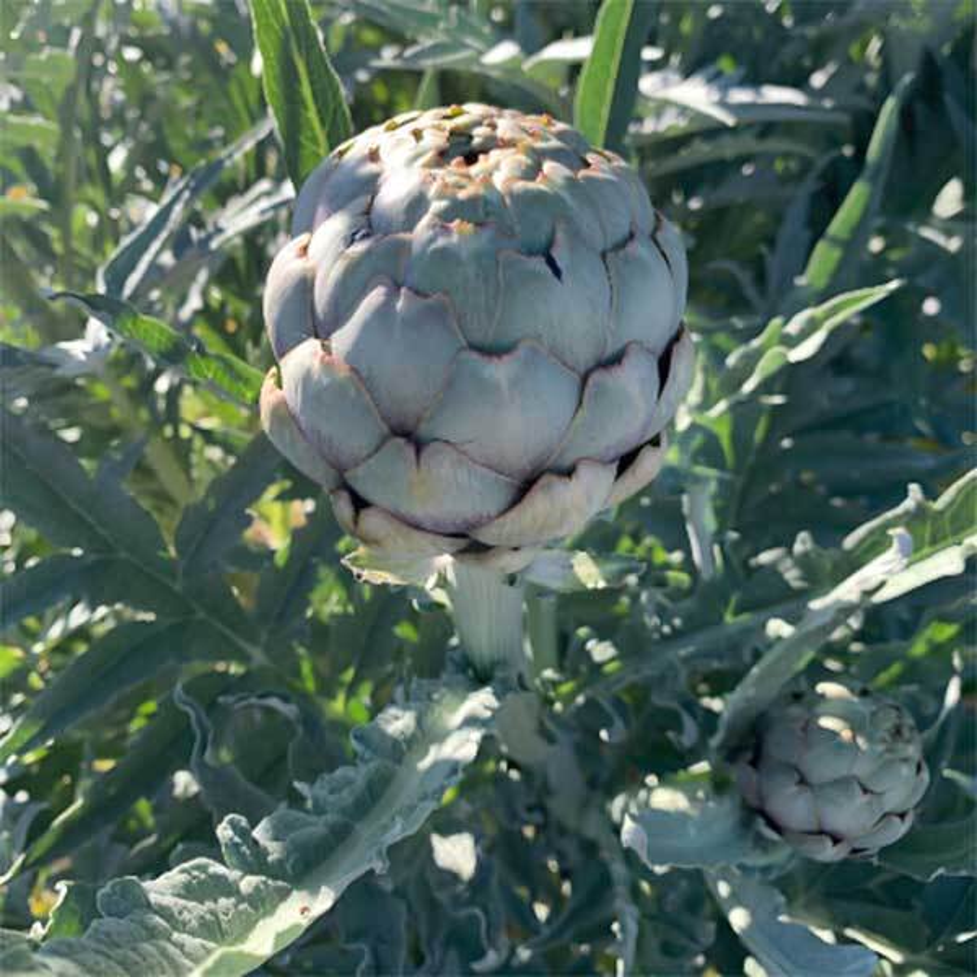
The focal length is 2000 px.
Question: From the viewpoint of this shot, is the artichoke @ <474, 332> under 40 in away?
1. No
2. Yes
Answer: 2

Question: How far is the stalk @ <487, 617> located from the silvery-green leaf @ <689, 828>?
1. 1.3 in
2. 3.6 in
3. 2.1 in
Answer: 2

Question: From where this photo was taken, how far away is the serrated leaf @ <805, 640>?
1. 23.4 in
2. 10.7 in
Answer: 1

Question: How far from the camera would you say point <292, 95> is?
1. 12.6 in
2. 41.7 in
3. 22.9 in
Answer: 3

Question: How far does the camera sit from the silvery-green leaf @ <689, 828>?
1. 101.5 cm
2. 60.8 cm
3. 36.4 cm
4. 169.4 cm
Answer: 2

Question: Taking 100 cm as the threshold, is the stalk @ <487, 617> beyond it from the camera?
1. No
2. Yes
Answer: 1

